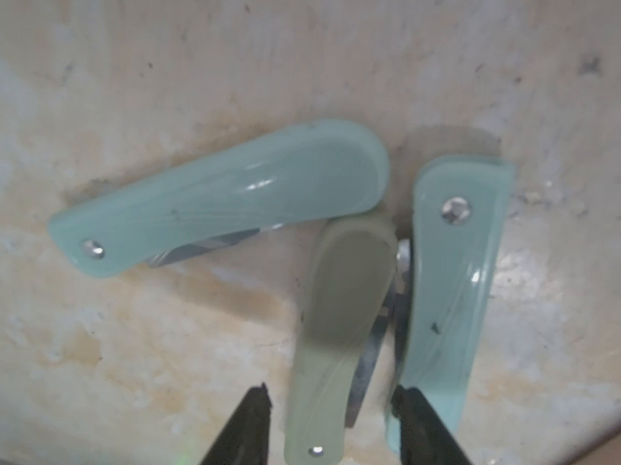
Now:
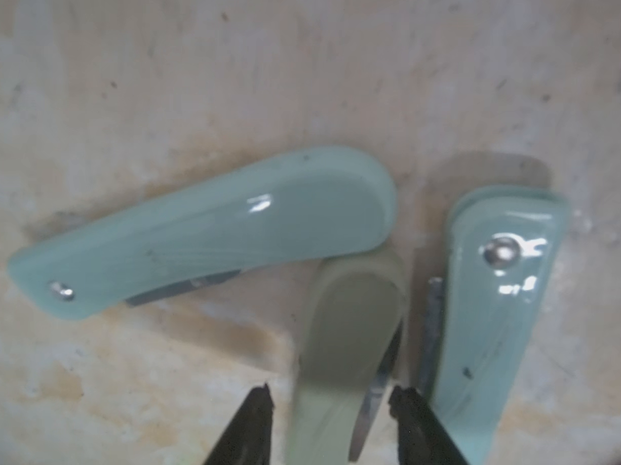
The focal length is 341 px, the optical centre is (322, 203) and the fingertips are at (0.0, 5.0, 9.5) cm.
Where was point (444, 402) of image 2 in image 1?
[416, 356]
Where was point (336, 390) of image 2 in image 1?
[334, 348]
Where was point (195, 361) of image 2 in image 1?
[206, 324]
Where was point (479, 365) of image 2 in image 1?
[445, 319]
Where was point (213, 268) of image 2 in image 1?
[231, 227]
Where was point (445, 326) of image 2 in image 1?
[414, 282]
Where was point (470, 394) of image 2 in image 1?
[439, 349]
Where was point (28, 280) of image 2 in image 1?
[64, 238]
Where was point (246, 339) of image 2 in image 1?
[254, 303]
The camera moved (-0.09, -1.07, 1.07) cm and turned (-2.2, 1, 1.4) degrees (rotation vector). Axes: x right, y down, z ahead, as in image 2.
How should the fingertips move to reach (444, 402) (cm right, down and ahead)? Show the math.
In image 1: (416, 356)
Lens distortion: small
With the camera's turn undone = (416, 356) rotated by (2.2, -1, -1.4) degrees = (412, 338)
Parallax in y = 338 − 402 = -64 px
Pixels from centre = 338 − 203 = 135 px
Depth = (focal length × move down − pixels from centre × move ahead) / parallax = (341 × (-1.07) − 135 × 1.07) / (-64) = (-364.87 − 144.45) / (-64) = -509.32 / (-64) = 8.0 cm
Right of the camera ≈ 2.8 cm
Down from the camera ≈ 4.3 cm
From the fingertips = (right, down, depth) − fingertips = (2.8, 4.3, 8.0) − (0.0, 5.0, 9.5) = (2.8, -0.7, -1.5) cm
If I closed now, would that point be between the fingertips? maybe
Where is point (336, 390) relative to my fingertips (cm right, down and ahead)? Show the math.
In image 1: (334, 348)
Lens distortion: small
With the camera's turn undone = (334, 348) rotated by (2.2, -1, -1.4) degrees = (331, 332)
Parallax in y = 332 − 390 = -58 px
Pixels from centre = 332 − 203 = 129 px
Depth = (focal length × move down − pixels from centre × move ahead) / parallax = (341 × (-1.07) − 129 × 1.07) / (-58) = (-364.87 − 138.03) / (-58) = -502.9 / (-58) = 8.7 cm
Right of the camera ≈ 0.3 cm
Down from the camera ≈ 4.4 cm
From the fingertips = (right, down, depth) − fingertips = (0.3, 4.4, 8.7) − (0.0, 5.0, 9.5) = (0.3, -0.6, -0.8) cm
If I closed now, would that point be between the fingertips? yes
